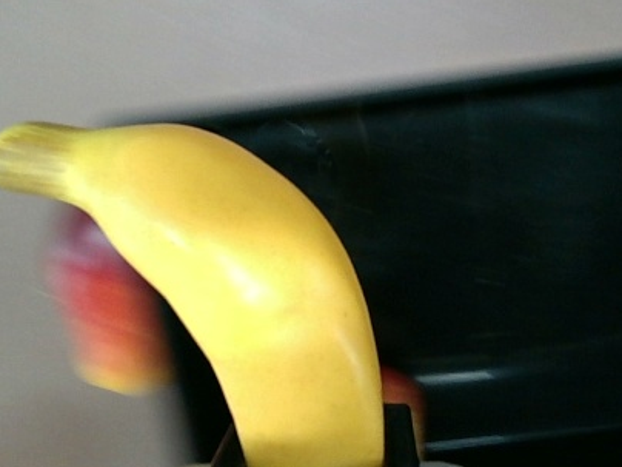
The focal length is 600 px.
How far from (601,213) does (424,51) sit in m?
0.133

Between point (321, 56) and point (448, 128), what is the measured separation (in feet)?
0.255

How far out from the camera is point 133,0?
12.21 inches

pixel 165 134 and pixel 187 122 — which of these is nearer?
pixel 165 134

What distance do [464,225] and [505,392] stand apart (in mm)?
109

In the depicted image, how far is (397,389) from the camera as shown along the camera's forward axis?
0.348 m

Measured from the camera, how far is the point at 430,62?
1.004 ft

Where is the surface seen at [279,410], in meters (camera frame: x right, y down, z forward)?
(-0.006, 0.037, 0.126)

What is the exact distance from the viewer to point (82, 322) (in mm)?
307

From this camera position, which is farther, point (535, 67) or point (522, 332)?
point (522, 332)

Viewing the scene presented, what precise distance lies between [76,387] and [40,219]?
106 mm

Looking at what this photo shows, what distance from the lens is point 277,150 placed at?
32.5 centimetres

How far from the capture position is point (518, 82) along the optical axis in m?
0.303

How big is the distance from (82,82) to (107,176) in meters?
0.221

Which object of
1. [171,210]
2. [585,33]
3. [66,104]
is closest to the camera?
[171,210]

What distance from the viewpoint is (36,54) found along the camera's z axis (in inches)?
12.66

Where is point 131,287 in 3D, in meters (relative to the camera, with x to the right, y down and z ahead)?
(-0.087, 0.026, 0.300)

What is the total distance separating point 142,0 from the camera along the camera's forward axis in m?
0.310

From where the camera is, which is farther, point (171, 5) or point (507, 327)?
point (507, 327)

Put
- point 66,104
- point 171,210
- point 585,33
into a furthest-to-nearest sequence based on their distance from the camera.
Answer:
point 66,104
point 585,33
point 171,210

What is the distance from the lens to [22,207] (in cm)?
34.5

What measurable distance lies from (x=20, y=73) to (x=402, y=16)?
0.203 meters

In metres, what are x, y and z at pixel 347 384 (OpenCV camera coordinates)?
(0.008, 0.031, 0.125)
